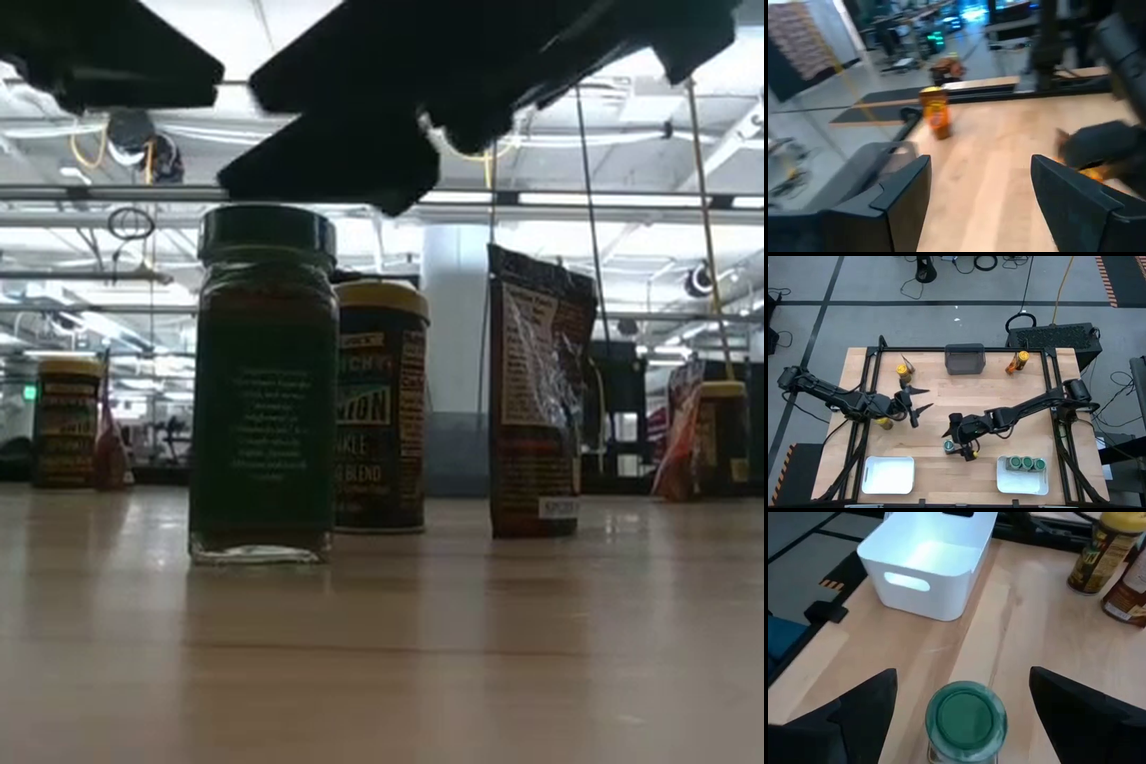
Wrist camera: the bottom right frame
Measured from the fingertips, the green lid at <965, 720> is 1.0 in away.
